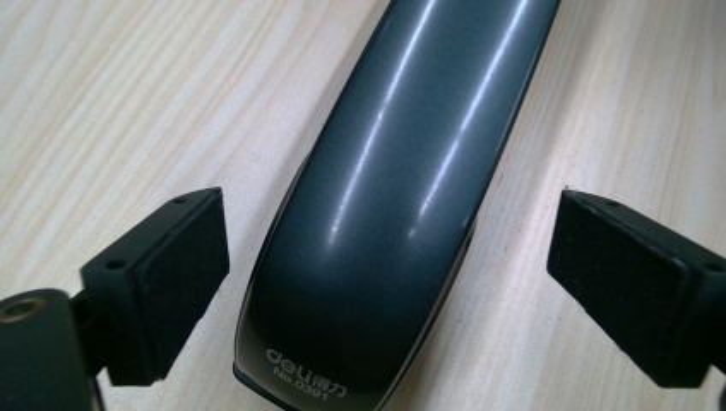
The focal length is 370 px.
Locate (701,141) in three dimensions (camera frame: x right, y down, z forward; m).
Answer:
(0.150, -0.028, 0.163)

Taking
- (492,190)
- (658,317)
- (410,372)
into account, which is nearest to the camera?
(658,317)

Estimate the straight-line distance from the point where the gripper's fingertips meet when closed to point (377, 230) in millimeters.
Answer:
29

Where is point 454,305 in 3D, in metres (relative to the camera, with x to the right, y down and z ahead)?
(0.035, 0.038, 0.138)

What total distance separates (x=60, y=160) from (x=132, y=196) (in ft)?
0.113

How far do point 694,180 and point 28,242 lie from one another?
10.57 inches

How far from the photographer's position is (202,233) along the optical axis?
8.4cm

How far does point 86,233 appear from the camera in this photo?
0.139m

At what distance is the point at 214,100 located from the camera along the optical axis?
0.159 m

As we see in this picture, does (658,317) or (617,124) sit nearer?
(658,317)

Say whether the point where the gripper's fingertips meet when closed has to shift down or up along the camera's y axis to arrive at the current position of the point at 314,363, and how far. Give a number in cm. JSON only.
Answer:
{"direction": "down", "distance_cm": 3.0}

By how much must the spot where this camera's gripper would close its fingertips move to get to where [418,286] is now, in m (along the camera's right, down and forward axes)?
(0.002, 0.012, -0.029)

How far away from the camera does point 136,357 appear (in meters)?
0.065

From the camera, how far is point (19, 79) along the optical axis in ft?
0.517

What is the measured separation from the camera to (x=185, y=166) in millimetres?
149

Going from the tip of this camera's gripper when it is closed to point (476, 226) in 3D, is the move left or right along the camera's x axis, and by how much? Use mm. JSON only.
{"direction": "right", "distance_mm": 35}

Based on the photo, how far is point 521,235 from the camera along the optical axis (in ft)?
0.482

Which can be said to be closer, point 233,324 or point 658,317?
point 658,317

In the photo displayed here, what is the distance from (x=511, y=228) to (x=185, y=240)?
0.391 feet

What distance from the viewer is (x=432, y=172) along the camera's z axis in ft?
0.280

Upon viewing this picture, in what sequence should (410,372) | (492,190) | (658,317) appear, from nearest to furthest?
(658,317) → (410,372) → (492,190)

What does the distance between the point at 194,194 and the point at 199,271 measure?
0.065 feet

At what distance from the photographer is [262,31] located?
171 millimetres

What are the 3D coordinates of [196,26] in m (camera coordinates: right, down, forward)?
(-0.076, -0.083, 0.170)

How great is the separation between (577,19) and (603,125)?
0.059 meters

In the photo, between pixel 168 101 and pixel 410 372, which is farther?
pixel 168 101
